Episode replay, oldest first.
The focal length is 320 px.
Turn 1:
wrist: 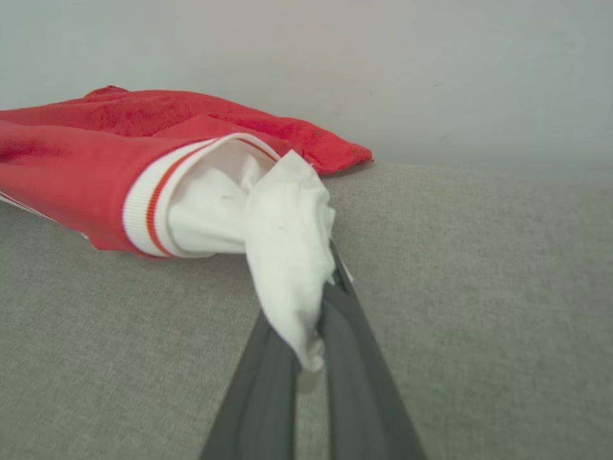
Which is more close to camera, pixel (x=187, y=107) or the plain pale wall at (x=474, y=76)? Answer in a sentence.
Pixel (x=187, y=107) is nearer.
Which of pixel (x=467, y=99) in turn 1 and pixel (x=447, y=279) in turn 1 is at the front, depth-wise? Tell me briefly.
Pixel (x=447, y=279) in turn 1, I think.
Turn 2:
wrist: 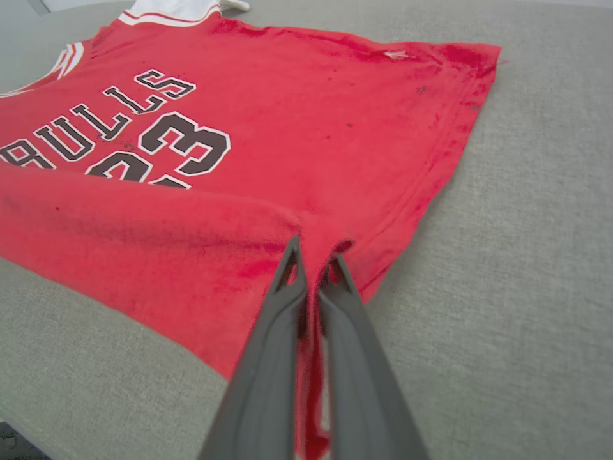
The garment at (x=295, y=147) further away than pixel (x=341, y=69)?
no
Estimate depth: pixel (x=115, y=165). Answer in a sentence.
The depth is 23 cm.
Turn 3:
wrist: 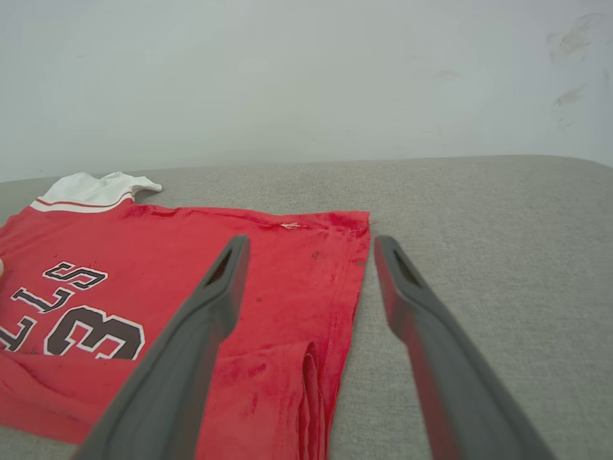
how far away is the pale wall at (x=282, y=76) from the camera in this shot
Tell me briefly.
55 cm.
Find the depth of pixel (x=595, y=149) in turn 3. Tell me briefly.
Somewhere near 55 cm.
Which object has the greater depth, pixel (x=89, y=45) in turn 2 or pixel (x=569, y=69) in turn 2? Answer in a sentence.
Pixel (x=89, y=45) in turn 2 is more distant.
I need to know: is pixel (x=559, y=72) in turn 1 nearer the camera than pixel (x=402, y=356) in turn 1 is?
no
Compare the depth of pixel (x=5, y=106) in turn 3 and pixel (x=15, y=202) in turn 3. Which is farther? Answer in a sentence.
Pixel (x=5, y=106) in turn 3 is farther.
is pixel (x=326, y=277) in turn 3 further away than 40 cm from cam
no
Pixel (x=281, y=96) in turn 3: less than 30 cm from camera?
no
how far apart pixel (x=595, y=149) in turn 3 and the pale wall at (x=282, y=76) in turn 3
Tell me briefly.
Best guess: 59 cm.
